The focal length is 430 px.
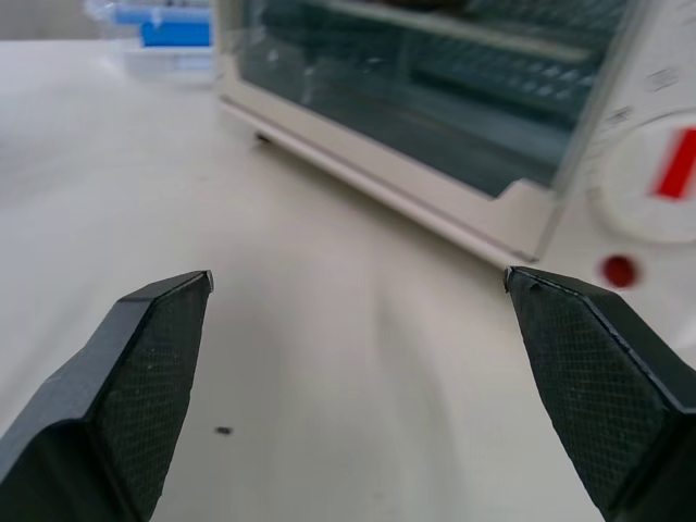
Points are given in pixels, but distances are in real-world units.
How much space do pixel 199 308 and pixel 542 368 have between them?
0.073 metres

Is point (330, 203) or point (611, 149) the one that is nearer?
point (611, 149)

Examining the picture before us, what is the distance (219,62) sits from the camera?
327mm

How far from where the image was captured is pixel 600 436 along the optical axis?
68mm

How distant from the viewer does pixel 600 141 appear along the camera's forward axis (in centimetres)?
16.4

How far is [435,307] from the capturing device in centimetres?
20.5

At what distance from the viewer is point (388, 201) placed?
9.87 inches

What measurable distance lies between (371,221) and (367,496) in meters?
0.175

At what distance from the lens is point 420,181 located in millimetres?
234

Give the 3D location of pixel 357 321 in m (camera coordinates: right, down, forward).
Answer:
(0.006, 0.028, 0.193)

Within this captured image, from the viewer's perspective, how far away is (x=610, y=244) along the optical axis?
17.0 centimetres

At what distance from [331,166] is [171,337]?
211mm

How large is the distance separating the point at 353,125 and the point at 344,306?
118mm

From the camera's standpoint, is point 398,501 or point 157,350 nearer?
point 157,350

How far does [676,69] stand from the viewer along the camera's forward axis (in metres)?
0.138

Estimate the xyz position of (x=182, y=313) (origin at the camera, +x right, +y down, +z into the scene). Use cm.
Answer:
(-3.2, 1.1, 8.3)

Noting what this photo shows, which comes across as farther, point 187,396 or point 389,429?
point 389,429

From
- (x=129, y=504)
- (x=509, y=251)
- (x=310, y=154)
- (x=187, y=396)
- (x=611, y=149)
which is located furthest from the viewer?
(x=310, y=154)

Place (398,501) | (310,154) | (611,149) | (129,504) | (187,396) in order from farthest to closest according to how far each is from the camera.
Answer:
(310,154) > (611,149) > (398,501) > (187,396) > (129,504)

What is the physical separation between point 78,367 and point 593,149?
0.599ft

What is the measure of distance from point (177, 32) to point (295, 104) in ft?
0.810

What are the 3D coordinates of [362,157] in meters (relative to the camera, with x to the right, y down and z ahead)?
(0.011, -0.061, 0.257)

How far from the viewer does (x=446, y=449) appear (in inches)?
5.54
